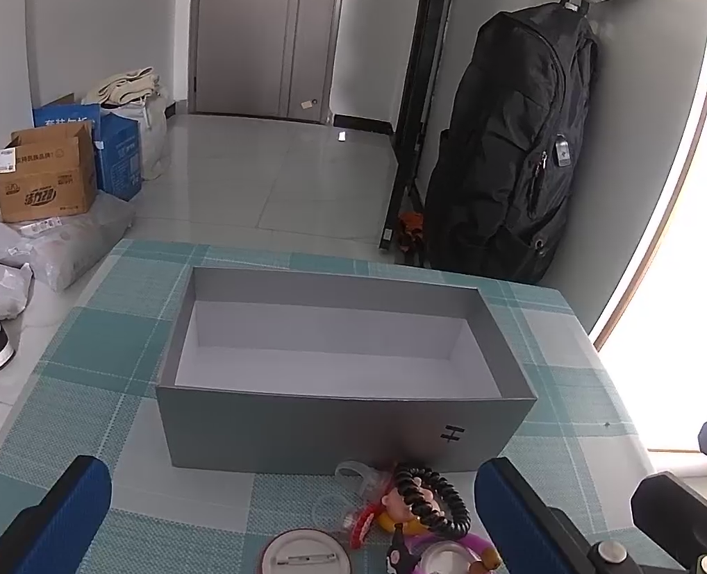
the depth at the spot at pixel [420, 174] in mm? No need to be exact. Write numbers in words.
One thousand five hundred thirteen millimetres.
Find the distance between the spot at pixel [153, 552] and the spot at pixel [420, 357]. Answer in mm. No need to be exact. Write numbers in words.
Two hundred twelve millimetres.
Can you tell how far the spot at pixel [37, 266] is from the camera in mm? No need to be exact. Write numbers in words.
Eight hundred sixty millimetres.
Looking at this photo, what's the depth of the spot at pixel [420, 357] in mm? No need to be exact. Write numbers in words.
Two hundred ninety-seven millimetres.
